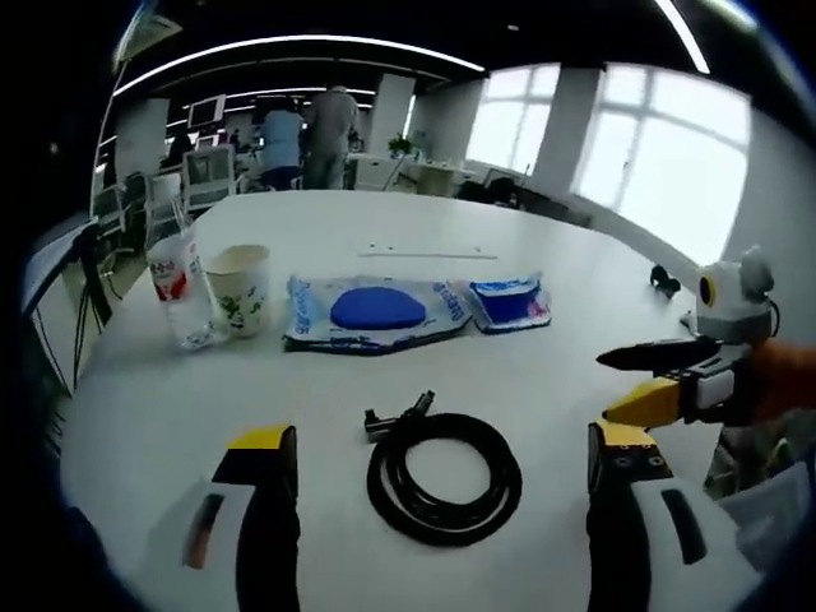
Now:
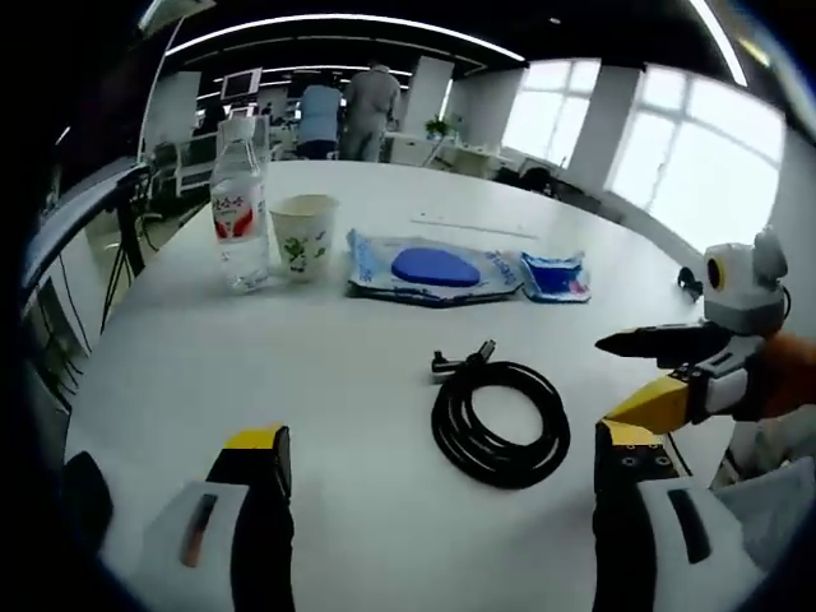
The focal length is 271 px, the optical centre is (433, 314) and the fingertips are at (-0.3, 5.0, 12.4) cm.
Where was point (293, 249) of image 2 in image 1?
[229, 306]
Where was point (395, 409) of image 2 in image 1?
[330, 472]
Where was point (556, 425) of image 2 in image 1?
[505, 475]
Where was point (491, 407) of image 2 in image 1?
[430, 464]
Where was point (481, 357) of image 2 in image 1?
[417, 412]
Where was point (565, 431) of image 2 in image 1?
[516, 480]
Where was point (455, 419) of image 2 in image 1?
[390, 481]
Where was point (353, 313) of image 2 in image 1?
[290, 369]
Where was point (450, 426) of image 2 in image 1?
[384, 489]
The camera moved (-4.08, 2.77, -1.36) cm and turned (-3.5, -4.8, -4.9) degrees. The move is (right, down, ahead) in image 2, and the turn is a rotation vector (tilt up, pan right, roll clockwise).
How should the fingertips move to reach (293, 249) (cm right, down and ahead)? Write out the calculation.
In image 1: (229, 306)
Lens distortion: too large to triangulate
Estimated depth ≈ 23.8 cm
Right of the camera ≈ -13.9 cm
Down from the camera ≈ -6.5 cm
From the fingertips = (right, down, depth) - fingertips = (-13.9, -6.5, 23.8) - (-0.3, 5.0, 12.4) = (-13.6, -11.5, 11.4) cm
Between the fingers? no
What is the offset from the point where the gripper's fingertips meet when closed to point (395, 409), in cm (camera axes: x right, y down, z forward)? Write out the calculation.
In image 1: (330, 472)
Lens distortion: too large to triangulate
Estimated depth ≈ 18.5 cm
Right of the camera ≈ -2.7 cm
Down from the camera ≈ 6.8 cm
From the fingertips = (right, down, depth) - fingertips = (-2.7, 6.8, 18.5) - (-0.3, 5.0, 12.4) = (-2.4, 1.8, 6.1) cm
Between the fingers? no
